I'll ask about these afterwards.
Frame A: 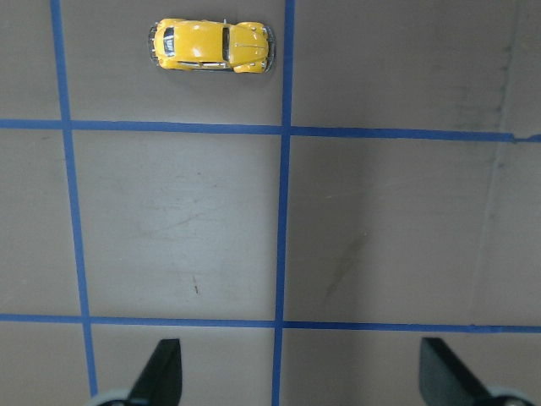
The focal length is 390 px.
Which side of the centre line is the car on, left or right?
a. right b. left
b
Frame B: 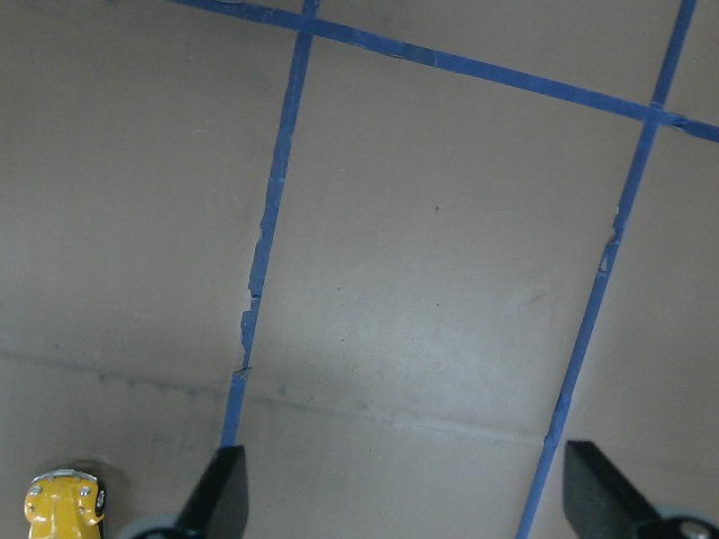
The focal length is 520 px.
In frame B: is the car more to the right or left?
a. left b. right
a
